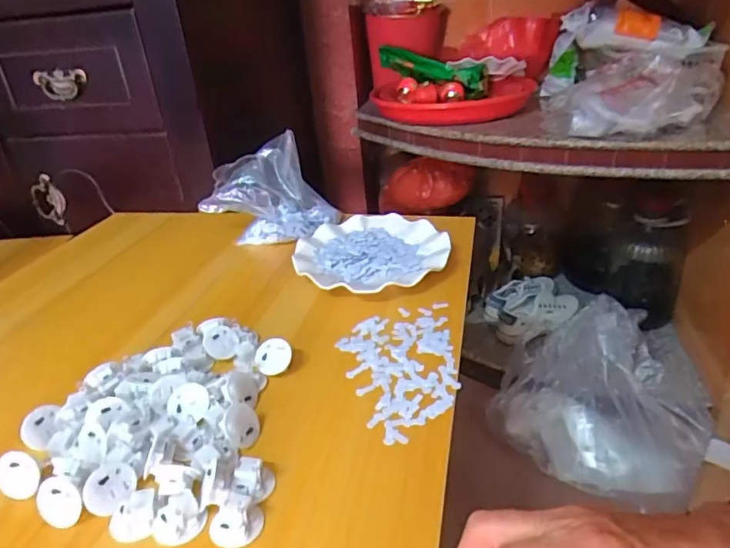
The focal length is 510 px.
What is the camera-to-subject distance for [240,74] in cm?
103.4

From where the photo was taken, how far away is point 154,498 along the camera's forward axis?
34.3 cm

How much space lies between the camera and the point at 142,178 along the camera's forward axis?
0.843m

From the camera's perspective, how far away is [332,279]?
58.3 cm

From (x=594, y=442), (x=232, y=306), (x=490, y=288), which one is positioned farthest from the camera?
(x=490, y=288)

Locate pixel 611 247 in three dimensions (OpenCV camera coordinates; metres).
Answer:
(0.618, -0.067, 1.275)

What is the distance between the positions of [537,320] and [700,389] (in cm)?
34.4

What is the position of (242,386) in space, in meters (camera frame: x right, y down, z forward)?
(-0.100, 0.092, 0.424)

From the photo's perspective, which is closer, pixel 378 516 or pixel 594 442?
pixel 378 516

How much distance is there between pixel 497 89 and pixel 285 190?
658mm

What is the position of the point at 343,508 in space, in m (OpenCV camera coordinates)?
(-0.014, 0.155, 0.348)

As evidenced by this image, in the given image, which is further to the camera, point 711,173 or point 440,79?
point 440,79

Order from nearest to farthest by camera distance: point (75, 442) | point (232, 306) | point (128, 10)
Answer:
point (75, 442), point (232, 306), point (128, 10)

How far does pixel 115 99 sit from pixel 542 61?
94.3cm

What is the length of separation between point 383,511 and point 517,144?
2.385 feet

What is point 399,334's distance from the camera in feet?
1.634

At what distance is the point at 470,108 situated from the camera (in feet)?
3.206

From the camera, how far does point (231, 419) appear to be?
0.391m

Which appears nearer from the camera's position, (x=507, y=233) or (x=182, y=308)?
(x=182, y=308)

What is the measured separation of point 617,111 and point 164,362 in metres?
0.756

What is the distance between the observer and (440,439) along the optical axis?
38.7cm

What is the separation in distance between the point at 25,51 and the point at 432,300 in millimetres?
725

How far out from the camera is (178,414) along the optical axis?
40.9 cm
